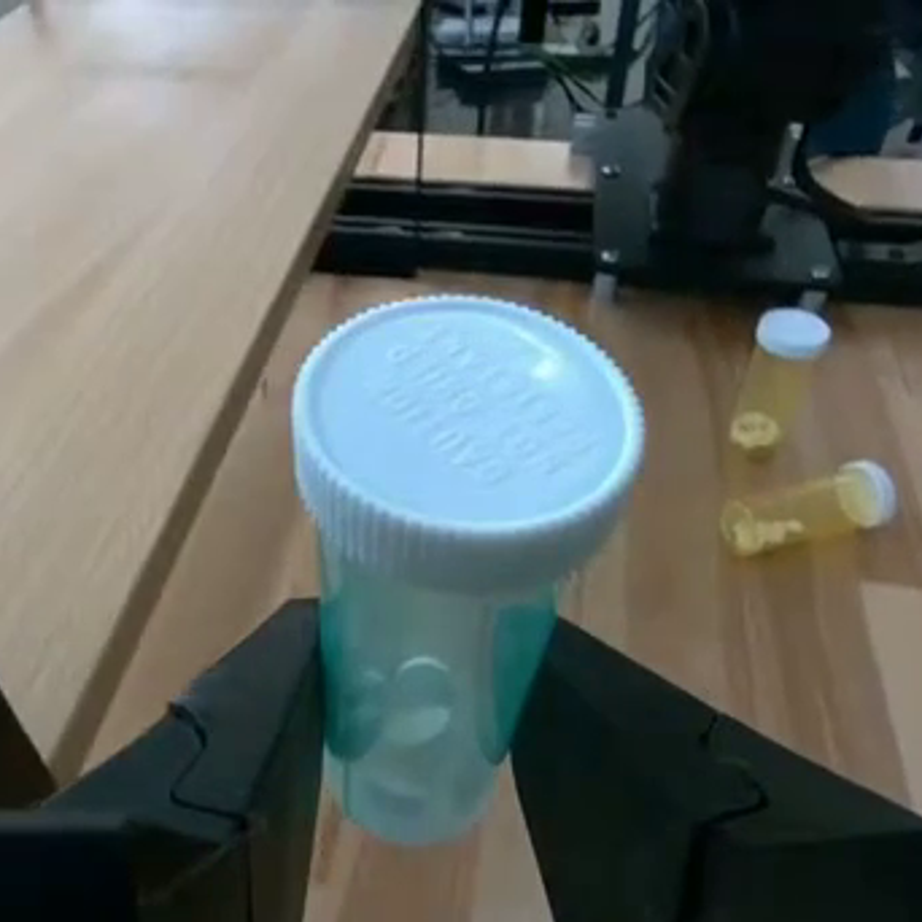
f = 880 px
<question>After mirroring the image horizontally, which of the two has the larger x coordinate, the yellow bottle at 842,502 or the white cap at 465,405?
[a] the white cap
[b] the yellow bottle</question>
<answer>a</answer>
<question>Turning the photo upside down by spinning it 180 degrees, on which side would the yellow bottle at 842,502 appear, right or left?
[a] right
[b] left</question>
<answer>b</answer>
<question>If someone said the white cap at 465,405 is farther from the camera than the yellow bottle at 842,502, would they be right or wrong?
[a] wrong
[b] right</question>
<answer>a</answer>
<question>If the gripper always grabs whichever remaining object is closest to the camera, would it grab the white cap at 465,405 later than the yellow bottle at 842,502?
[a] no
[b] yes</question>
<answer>a</answer>
